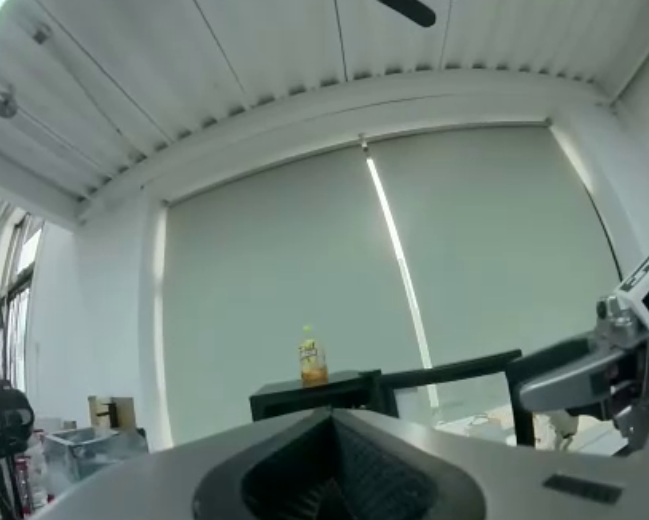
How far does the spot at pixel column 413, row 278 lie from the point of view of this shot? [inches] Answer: 55.7 inches.
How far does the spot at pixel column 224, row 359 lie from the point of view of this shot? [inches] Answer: 57.6 inches.
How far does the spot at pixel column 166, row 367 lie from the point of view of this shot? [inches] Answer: 59.9 inches.
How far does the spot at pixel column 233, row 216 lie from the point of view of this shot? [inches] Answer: 72.6 inches.
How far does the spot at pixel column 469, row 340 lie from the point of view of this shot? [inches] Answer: 48.4 inches.
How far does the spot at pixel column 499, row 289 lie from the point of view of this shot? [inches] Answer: 50.7 inches.
